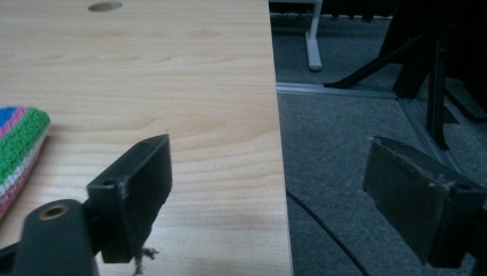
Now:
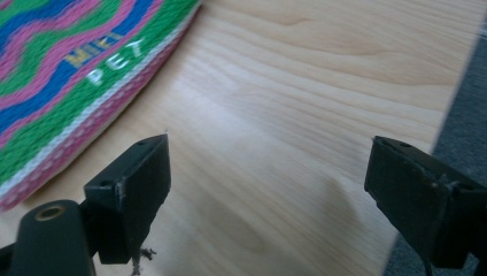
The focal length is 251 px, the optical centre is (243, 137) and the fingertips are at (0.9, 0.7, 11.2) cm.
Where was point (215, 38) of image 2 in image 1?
[71, 161]
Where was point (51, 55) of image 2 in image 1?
out of view
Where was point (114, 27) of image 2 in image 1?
out of view
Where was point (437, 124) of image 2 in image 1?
[279, 158]
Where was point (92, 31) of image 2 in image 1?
out of view
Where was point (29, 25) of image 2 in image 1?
out of view
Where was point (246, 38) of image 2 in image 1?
[104, 151]
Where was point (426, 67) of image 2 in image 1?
[256, 123]
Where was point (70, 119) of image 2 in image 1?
out of view
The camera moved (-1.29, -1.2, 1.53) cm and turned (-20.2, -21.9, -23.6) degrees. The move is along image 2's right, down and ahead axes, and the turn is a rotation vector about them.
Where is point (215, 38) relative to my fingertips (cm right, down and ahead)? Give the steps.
Same point in image 1: (71, 161)
Lens distortion: small, but the parallax is too slight for a reliable depth
Depth by eye ≈ 16.2 cm
Right of the camera = (x - centre x) × depth / focal length = (215 - 243) × 16.2 / 251 = -1.8 cm
Down from the camera = (y - centre y) × depth / focal length = (38 - 137) × 16.2 / 251 = -6.4 cm
Offset = (right, down, depth) - fingertips = (-1.8, -6.4, 16.2) - (0.9, 0.7, 11.2) = (-2.7, -7.1, 5.0) cm
Is that point where the fingertips would close? no
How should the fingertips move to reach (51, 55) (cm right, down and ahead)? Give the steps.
Same point in image 1: out of view, so can't triangulate
Depth by eye ≈ 13.7 cm
Right of the camera = (x - centre x) × depth / focal length = (51 - 243) × 13.7 / 251 = -10.5 cm
Down from the camera = (y - centre y) × depth / focal length = (55 - 137) × 13.7 / 251 = -4.5 cm
Offset = (right, down, depth) - fingertips = (-10.5, -4.5, 13.7) - (0.9, 0.7, 11.2) = (-11.4, -5.2, 2.5) cm
Is that point where the fingertips would close? no
